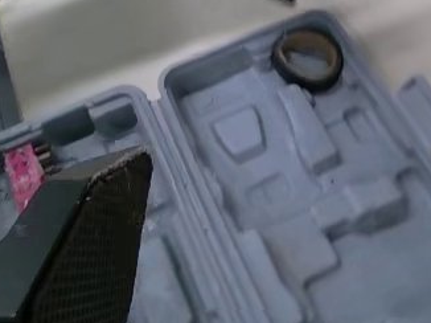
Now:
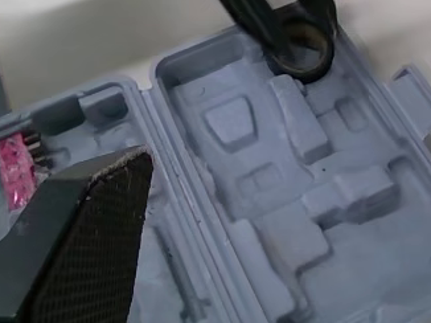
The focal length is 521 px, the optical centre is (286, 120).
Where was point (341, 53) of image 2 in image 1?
[350, 64]
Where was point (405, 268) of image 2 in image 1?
[413, 279]
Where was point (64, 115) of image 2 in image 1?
[74, 126]
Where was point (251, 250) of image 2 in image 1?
[260, 262]
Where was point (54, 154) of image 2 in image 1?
[64, 163]
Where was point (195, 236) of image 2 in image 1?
[203, 247]
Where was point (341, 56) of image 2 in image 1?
[350, 66]
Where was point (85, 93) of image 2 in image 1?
[94, 103]
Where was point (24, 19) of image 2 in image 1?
[35, 29]
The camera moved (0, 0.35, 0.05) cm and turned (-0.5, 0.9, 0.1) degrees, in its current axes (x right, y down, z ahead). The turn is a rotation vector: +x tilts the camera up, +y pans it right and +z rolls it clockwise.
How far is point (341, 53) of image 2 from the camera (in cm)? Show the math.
Same point in image 1: (350, 64)
Lens distortion: small
With the camera's turn undone = (350, 64) rotated by (0.5, -0.9, -0.1) degrees = (342, 59)
Shift in y = 59 - 53 = 6 px, too small to triangulate
Estimated depth ≈ 32.5 cm
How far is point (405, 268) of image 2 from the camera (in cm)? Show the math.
Same point in image 1: (413, 279)
Lens distortion: small
With the camera's turn undone = (413, 279) rotated by (0.5, -0.9, -0.1) degrees = (404, 273)
Shift in y = 273 - 268 = 5 px, too small to triangulate
Estimated depth ≈ 26.8 cm
